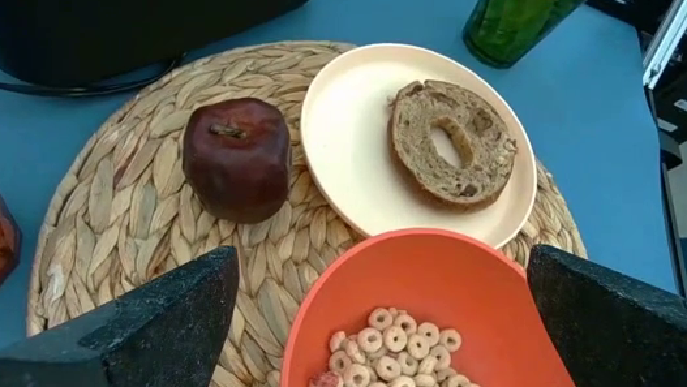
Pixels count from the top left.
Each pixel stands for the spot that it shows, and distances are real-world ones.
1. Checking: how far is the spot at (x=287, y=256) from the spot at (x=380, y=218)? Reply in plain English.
As the crow flies, the spot at (x=287, y=256) to the spot at (x=380, y=218) is 2.6 inches.
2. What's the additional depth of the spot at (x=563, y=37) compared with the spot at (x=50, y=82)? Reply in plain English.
Seen from the camera, the spot at (x=563, y=37) lies further off than the spot at (x=50, y=82) by about 8.4 inches.
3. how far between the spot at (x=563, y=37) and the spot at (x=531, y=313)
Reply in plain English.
Taking depth into account, the spot at (x=563, y=37) and the spot at (x=531, y=313) are 15.0 inches apart.
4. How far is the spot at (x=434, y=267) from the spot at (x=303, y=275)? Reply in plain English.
The vector from the spot at (x=434, y=267) to the spot at (x=303, y=275) has a length of 3.2 inches.
